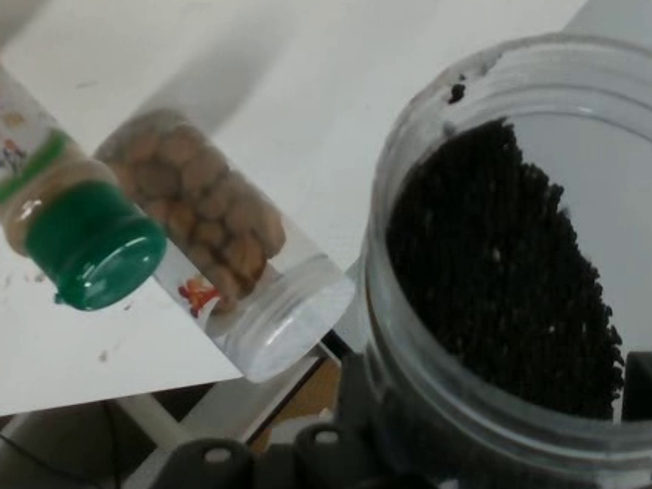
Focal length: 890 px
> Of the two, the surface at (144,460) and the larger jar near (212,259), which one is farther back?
surface at (144,460)
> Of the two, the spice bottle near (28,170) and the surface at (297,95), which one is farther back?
surface at (297,95)
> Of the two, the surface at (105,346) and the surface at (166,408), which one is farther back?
surface at (166,408)
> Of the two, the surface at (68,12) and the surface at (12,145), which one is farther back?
surface at (68,12)
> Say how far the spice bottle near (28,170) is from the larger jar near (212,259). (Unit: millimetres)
123
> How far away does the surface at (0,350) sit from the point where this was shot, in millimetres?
474
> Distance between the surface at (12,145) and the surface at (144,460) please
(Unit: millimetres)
1114
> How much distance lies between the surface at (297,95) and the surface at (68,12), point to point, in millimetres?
183
